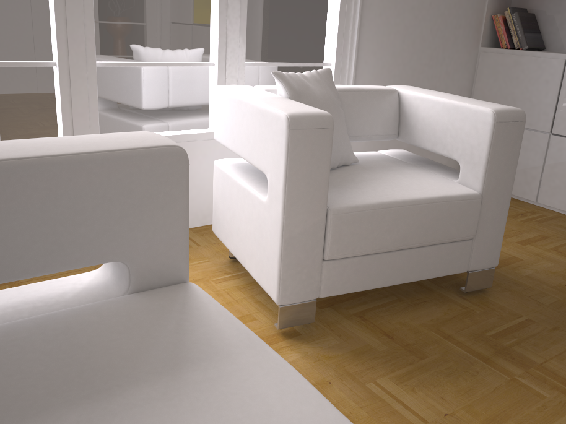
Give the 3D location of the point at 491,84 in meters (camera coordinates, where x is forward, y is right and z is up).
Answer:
(3.95, 1.50, 0.92)

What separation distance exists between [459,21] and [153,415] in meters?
3.65

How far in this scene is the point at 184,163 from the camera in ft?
4.11

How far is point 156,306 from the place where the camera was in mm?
1208

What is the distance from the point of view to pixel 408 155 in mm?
2856

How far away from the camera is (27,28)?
233 cm

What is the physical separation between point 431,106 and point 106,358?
195 cm

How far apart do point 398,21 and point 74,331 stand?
3016 mm

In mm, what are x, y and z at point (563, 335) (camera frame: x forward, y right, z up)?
(2199, 1111, -490)

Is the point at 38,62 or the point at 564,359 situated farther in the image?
the point at 38,62

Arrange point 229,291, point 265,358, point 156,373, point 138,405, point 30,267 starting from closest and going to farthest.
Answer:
1. point 138,405
2. point 156,373
3. point 265,358
4. point 30,267
5. point 229,291

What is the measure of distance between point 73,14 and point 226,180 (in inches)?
38.9

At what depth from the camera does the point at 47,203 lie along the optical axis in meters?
1.10

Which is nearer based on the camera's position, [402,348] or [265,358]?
[265,358]

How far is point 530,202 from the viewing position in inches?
152

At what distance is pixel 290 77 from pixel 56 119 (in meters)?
1.12

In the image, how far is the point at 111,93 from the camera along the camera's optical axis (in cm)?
263

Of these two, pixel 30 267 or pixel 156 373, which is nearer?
pixel 156 373

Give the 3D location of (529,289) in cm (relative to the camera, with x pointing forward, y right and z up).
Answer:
(257, 114, -36)

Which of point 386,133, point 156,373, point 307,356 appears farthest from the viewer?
point 386,133

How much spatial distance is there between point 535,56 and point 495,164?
6.03ft

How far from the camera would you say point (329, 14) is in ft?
10.5

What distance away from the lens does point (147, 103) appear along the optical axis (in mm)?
2743
